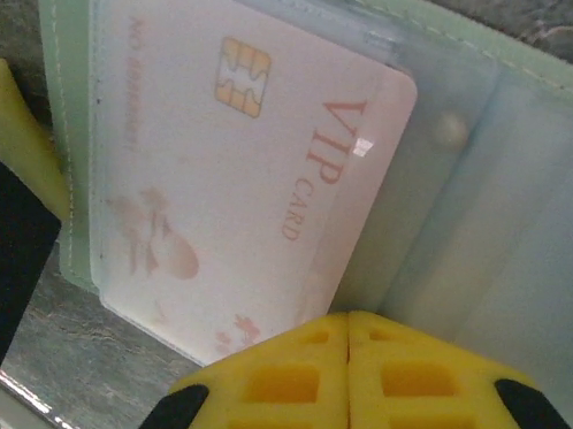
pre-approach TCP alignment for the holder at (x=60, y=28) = left: 6.3 cm and up: 5.6 cm
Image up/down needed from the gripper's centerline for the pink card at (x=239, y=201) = up
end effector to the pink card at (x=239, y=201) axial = 1.2 cm
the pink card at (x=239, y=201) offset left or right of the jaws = left: 2.3 cm
